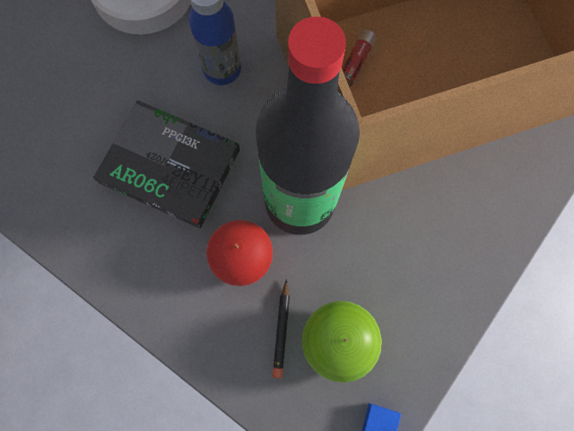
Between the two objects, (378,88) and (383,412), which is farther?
(378,88)

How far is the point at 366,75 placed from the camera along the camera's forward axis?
60.2cm

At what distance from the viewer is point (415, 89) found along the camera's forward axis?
0.598 m

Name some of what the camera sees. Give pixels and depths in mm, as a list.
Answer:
- bottle (307, 131): 342 mm
- box (168, 163): 556 mm

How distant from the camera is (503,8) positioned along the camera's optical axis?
0.625 m

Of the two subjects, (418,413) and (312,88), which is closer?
(312,88)

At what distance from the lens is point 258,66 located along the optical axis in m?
0.608

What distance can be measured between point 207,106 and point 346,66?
0.160 metres

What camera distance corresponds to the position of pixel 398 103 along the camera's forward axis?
0.594 metres

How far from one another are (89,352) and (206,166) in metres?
0.729

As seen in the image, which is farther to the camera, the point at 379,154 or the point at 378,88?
the point at 378,88

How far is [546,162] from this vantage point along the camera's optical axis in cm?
58.1

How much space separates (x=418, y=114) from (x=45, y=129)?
1.332 feet

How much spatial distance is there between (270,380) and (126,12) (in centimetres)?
42.1

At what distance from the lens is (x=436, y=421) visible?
1082mm

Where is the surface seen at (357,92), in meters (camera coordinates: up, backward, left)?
(0.137, -0.597, -0.079)

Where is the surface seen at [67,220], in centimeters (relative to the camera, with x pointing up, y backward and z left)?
(-0.5, -56.2, 23.2)

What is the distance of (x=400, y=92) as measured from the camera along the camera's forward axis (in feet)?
1.960
